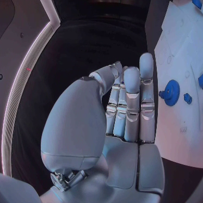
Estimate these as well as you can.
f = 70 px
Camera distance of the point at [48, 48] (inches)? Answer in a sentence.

The range from the camera to the point at [48, 48] is 39.2 inches.

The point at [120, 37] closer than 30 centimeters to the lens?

nope

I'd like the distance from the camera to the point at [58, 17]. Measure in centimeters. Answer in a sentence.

The point at [58, 17] is at a depth of 108.8 centimeters.

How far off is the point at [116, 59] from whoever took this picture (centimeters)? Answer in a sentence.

The point at [116, 59] has a depth from the camera of 70.6 centimeters.

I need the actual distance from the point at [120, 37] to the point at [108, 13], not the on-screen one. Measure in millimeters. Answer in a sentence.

The vector from the point at [120, 37] to the point at [108, 13] has a length of 530 millimeters.

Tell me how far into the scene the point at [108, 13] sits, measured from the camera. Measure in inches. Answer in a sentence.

The depth of the point at [108, 13] is 33.6 inches.

